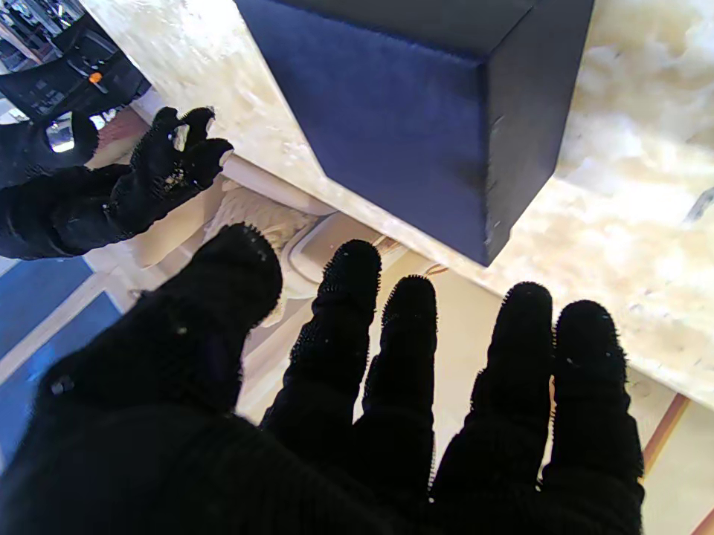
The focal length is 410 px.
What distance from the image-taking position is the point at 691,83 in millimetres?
154

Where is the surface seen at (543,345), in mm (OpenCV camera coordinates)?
(58, 24, 124)

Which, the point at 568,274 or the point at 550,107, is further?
the point at 568,274

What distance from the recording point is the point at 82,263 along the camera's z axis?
693 millimetres

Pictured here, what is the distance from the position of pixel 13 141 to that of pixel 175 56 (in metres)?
0.465

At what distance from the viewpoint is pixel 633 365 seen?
1.170 feet

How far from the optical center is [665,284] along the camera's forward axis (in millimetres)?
250

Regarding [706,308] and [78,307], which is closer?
[706,308]

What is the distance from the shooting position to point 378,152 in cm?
19.8

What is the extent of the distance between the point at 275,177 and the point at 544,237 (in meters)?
0.498

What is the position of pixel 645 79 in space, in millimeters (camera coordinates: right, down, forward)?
(119, -78, 165)

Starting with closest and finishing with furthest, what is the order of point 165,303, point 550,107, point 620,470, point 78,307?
point 165,303, point 620,470, point 550,107, point 78,307

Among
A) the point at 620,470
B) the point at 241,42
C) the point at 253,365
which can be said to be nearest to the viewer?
the point at 620,470

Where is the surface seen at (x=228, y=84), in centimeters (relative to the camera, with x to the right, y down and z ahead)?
(-15.8, -22.6, 50.7)

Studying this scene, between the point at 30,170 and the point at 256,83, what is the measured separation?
0.311 m

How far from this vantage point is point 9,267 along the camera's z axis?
75.8 centimetres

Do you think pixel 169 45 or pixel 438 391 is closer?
pixel 438 391

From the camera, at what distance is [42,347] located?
1.981 ft

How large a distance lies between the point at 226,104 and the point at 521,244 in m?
0.457

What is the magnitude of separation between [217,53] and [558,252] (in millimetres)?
410

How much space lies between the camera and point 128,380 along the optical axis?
6.3cm

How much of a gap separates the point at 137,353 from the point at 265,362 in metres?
0.470

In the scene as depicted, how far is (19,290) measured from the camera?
2.312 feet
